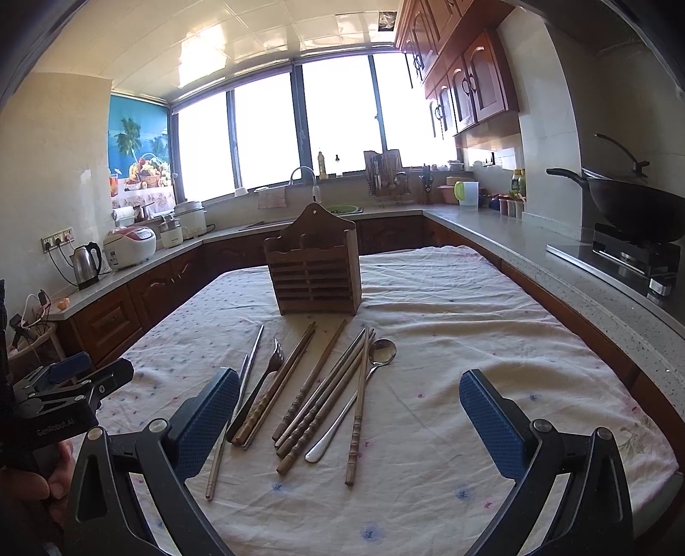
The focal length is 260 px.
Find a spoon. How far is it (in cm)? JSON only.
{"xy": [376, 364], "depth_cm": 30.6}
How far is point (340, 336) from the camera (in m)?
0.38
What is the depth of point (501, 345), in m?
0.30
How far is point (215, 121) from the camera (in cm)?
187.6
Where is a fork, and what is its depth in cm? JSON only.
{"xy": [273, 361], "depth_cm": 31.5}
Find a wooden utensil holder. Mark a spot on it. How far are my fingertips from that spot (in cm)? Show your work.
Where the fingertips would meet: pixel (350, 366), depth ≈ 12.9 cm
Wooden utensil holder: pixel (314, 274), depth ≈ 42.7 cm
Forward = object depth − fingertip depth = 42.7 − 12.9 = 29.8 cm
Right of the fingertips ≈ -5.5 cm
Down from the fingertips ≈ -6.8 cm
Straight-line distance = √(forward² + right² + down²) = √(29.8² + (-5.5)² + (-6.8)²) = 31.1 cm
